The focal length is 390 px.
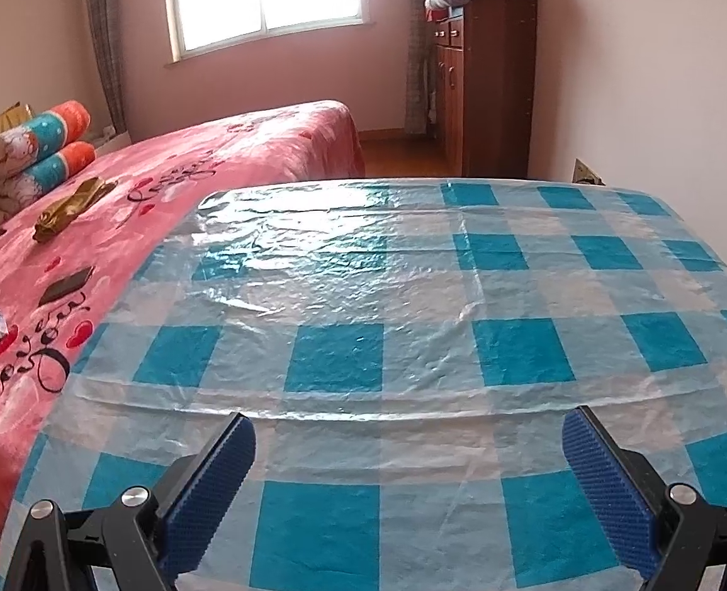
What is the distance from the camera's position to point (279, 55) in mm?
2231

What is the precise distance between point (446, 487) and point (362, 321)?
124 mm

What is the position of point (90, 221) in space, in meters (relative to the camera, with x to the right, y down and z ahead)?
(-0.724, -0.194, 0.815)

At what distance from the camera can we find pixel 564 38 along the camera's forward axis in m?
0.964

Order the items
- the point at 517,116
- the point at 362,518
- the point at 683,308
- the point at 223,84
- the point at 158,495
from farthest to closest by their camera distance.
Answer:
the point at 223,84
the point at 517,116
the point at 683,308
the point at 362,518
the point at 158,495

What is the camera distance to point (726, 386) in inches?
6.54

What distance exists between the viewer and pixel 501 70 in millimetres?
1296

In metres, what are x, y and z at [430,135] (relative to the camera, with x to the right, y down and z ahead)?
(0.433, -1.083, 2.421)

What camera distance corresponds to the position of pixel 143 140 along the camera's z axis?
2.533 m

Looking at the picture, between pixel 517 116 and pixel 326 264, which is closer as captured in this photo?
pixel 326 264

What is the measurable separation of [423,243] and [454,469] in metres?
0.201

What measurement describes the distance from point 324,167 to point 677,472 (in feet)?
3.811

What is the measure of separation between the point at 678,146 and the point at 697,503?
0.845 metres

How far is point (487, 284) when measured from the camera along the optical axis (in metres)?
0.272

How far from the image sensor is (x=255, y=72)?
230.1 cm

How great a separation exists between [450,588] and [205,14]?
318.5 centimetres

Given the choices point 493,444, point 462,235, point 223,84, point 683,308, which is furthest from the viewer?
point 223,84

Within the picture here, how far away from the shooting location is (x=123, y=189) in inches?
37.86

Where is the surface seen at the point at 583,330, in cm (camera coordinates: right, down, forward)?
(14.5, 2.3, 22.5)

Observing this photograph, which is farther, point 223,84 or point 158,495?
point 223,84

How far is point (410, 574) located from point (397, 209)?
0.316 meters

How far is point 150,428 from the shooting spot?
195mm

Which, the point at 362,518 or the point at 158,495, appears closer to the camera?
the point at 158,495
